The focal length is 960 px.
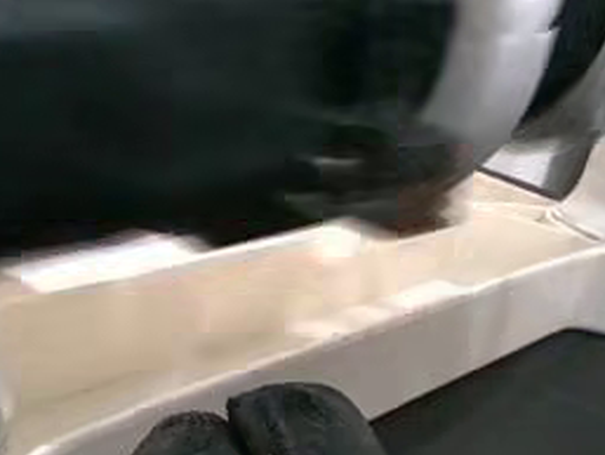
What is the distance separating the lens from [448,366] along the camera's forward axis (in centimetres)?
33.6

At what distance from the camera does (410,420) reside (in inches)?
12.40

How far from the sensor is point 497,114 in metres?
0.12

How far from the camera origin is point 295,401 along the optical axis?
0.09m

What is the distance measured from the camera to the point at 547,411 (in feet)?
1.14

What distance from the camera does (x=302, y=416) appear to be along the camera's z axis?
83mm

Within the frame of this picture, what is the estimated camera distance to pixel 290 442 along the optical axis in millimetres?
78

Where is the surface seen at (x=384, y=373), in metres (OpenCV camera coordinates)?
(0.025, 0.045, 0.299)

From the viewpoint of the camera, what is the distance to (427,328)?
0.31m

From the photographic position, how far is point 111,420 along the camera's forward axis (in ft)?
0.64
